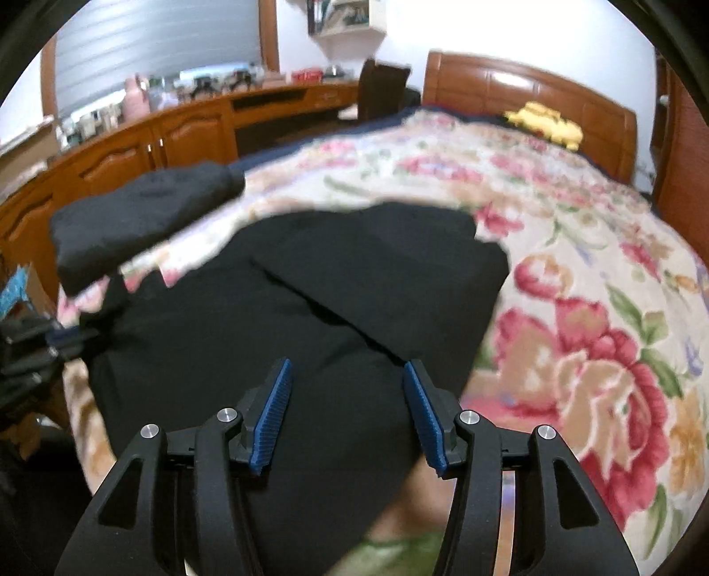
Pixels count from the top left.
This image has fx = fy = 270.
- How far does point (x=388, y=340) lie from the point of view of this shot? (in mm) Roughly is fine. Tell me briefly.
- It's roughly 138 millimeters from the lens.
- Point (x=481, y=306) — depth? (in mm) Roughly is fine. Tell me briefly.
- Somewhere near 171 millimeters.
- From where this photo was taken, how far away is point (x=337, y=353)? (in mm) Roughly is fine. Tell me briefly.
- Point (x=337, y=353) sits about 138 millimeters away.
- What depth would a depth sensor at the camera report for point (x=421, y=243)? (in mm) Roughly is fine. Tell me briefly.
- Point (x=421, y=243) sits about 202 millimeters away.
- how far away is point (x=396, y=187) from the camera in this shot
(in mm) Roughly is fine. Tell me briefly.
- Around 454 millimeters.
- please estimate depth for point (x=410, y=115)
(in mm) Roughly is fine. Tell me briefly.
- Close to 1203 millimeters.
